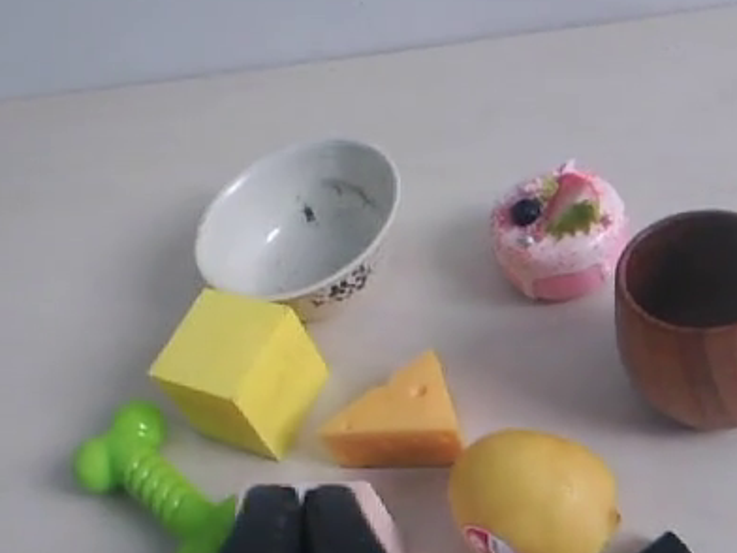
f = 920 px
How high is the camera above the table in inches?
It's 15.5 inches up.
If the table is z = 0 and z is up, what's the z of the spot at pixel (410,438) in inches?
Its height is 1.0 inches.
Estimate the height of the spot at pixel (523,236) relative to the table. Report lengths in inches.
It's 1.5 inches up.
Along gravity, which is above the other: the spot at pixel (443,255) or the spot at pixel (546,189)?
It's the spot at pixel (546,189).
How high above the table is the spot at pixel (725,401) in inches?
It's 1.7 inches up.
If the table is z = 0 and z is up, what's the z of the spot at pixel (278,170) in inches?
Its height is 1.4 inches.
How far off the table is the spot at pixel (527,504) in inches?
Its height is 2.2 inches.
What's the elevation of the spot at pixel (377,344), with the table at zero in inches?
It's 0.0 inches up.
